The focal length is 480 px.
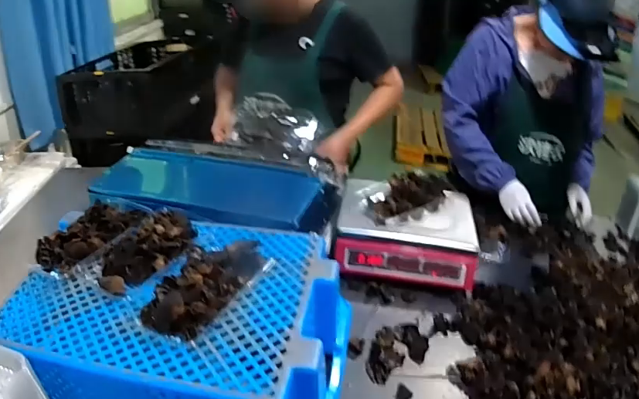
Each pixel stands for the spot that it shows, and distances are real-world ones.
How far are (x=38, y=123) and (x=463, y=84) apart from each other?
5.103 ft

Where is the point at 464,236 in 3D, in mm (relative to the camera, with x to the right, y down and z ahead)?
(304, 67, 964)

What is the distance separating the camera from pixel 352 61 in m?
1.264

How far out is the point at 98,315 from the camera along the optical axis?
61.6 centimetres

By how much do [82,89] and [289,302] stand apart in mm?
1285

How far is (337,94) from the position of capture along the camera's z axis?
4.228 feet

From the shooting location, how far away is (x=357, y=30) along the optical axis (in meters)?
1.236

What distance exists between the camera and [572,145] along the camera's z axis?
1.210 m

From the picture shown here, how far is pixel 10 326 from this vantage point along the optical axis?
584 mm

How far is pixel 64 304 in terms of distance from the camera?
2.058 feet

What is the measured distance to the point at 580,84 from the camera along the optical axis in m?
1.136

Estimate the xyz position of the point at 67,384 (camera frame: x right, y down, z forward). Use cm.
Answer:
(-35.2, 24.8, 55.7)

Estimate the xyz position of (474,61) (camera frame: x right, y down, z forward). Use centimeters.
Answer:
(39.7, -36.5, 113.9)

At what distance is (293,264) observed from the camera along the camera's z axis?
2.376ft
